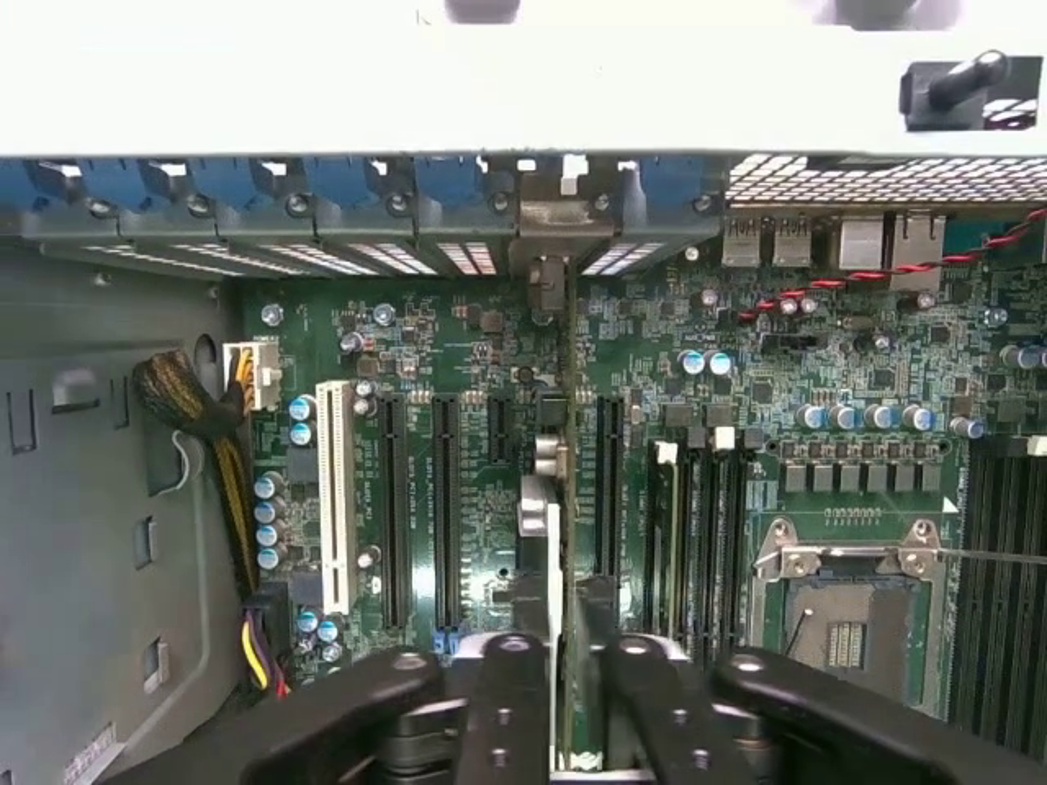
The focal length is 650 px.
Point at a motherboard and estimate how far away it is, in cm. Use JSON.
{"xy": [761, 470], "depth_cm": 24.7}
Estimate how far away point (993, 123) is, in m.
0.09
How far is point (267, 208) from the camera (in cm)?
12.9
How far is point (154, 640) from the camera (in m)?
0.20
